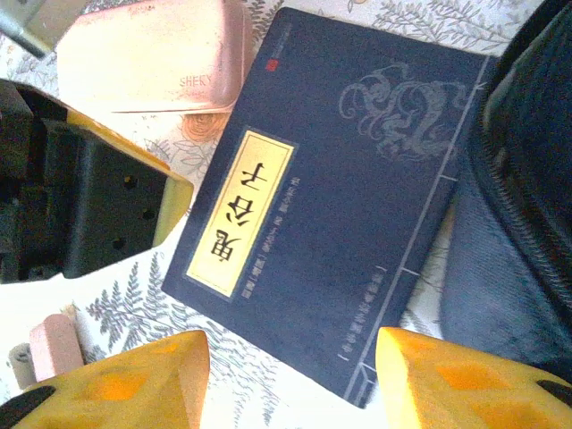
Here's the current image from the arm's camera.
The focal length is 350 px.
How far does the pink case at (153, 54) lie from the point of view of this shot? Spell it out.
Twenty-three centimetres.

hey which is further back, the point at (332, 301) or the point at (34, 365)
The point at (34, 365).

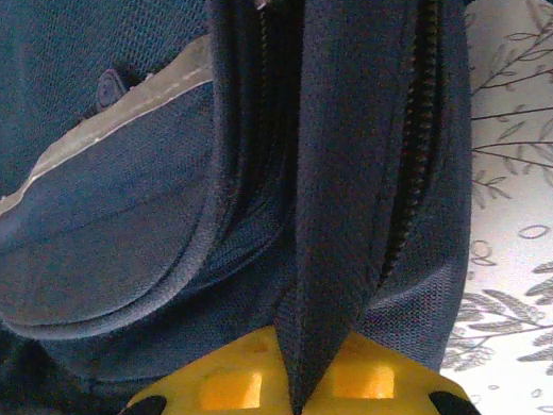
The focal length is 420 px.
How far does the point at (470, 295) lie from the point of view of this shot? Spell it out.
Fourteen centimetres.

hey which is further back, the point at (356, 137) or the point at (532, 140)
The point at (532, 140).

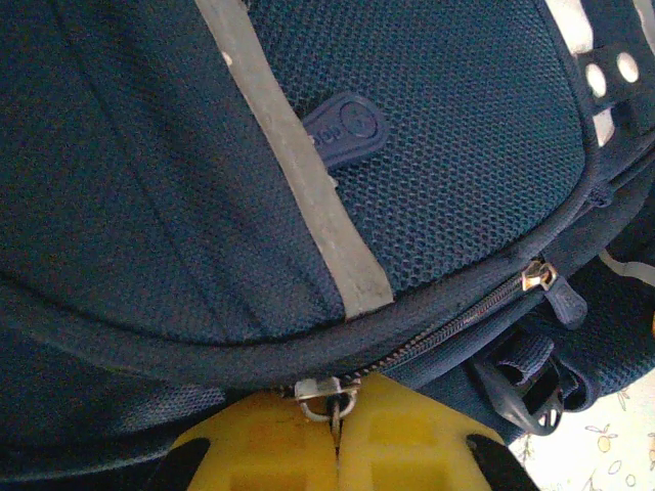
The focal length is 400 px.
How far does the metal zip slider at (325, 391) lie from the point of view of this shot? Spell it out.
Seven centimetres.

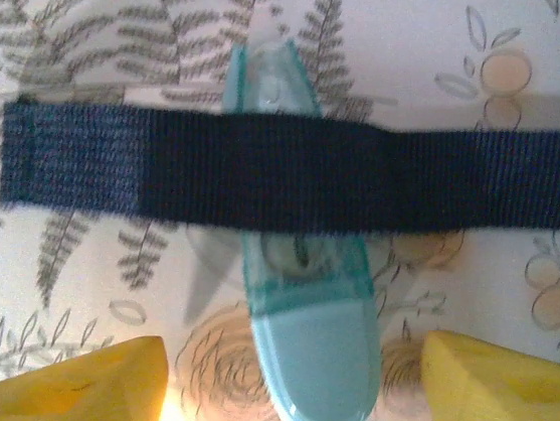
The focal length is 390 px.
How far does the dark navy woven webbing strap at (294, 164) lie from the point of view of this shot? Spell it out.
Eight centimetres.

